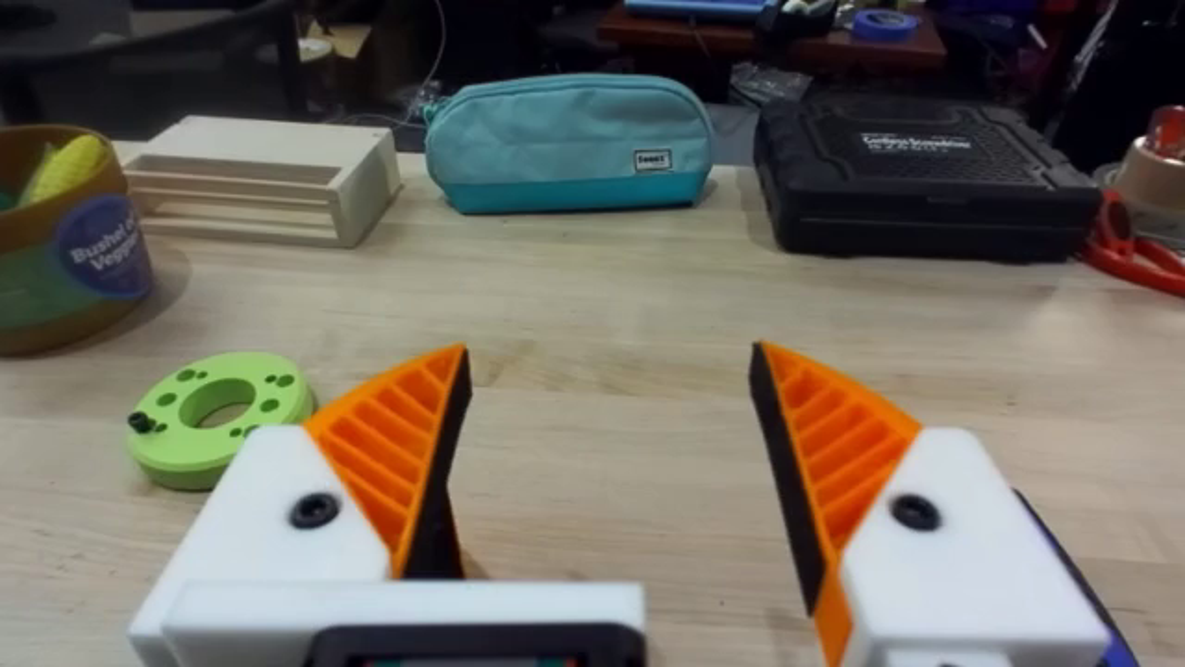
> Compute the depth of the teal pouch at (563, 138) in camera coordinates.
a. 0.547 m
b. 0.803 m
a
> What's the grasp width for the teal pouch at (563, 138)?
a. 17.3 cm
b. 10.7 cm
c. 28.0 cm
b
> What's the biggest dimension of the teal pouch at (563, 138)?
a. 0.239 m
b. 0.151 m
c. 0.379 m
a
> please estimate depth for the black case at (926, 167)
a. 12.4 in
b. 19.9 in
b
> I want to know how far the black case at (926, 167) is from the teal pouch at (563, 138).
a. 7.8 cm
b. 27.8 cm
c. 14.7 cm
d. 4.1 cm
b
